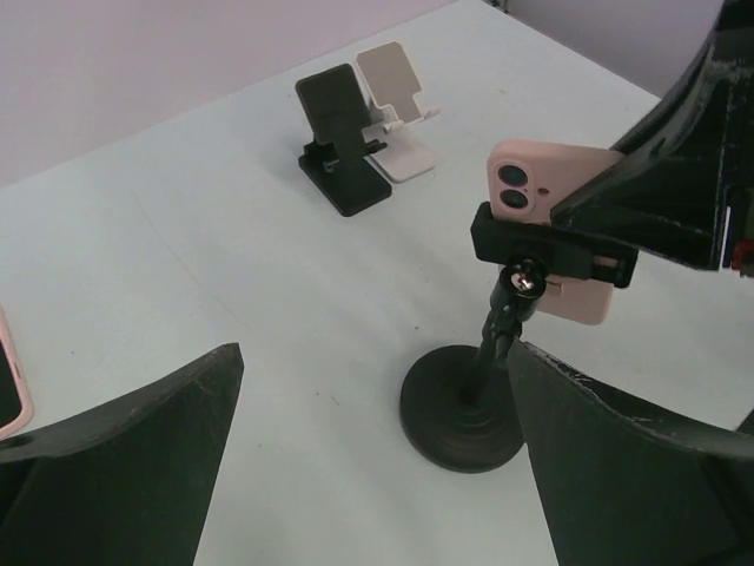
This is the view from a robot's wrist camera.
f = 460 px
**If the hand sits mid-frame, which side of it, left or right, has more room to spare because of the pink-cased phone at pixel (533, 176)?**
left

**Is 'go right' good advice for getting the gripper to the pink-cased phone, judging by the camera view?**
yes

